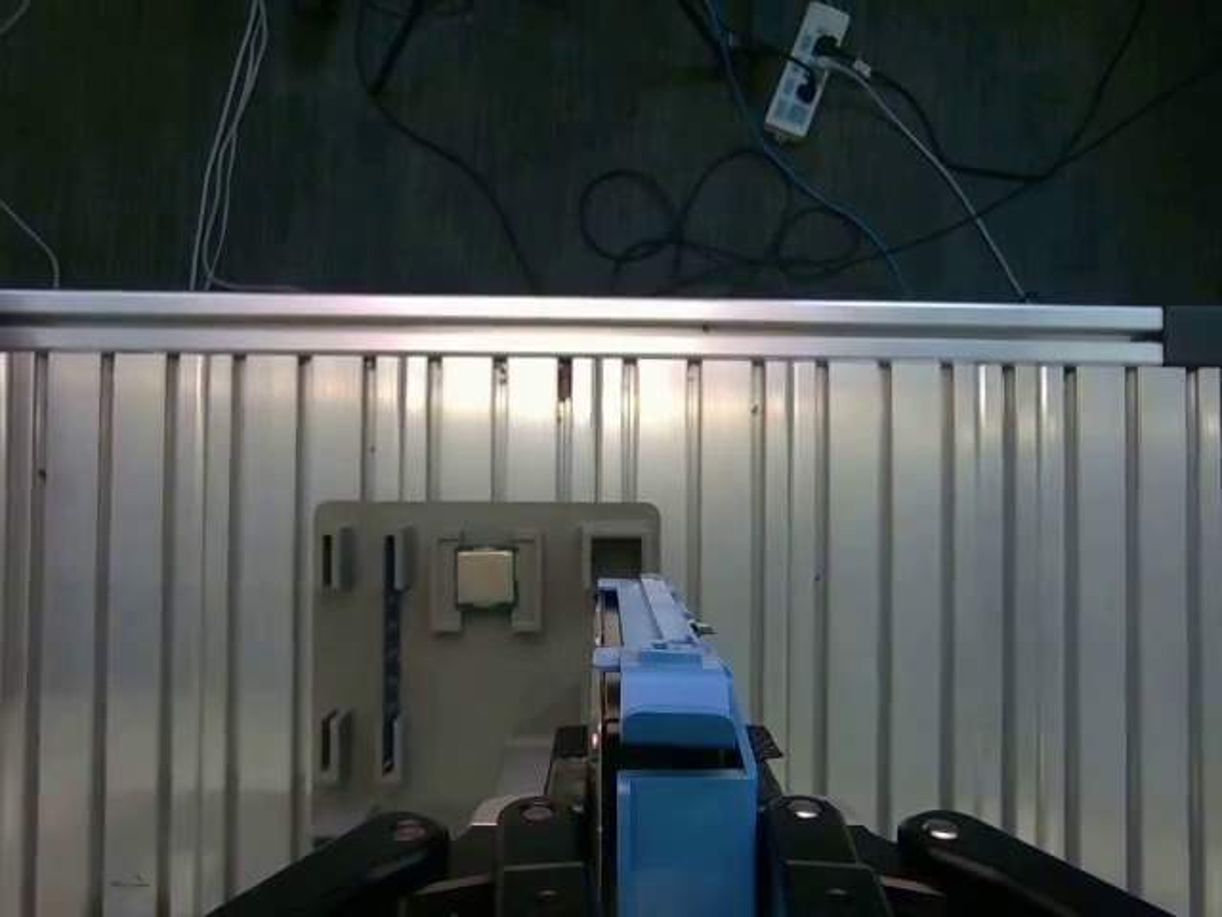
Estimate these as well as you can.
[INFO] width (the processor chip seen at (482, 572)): 3cm.
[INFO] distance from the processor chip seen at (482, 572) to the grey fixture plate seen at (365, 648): 9cm.
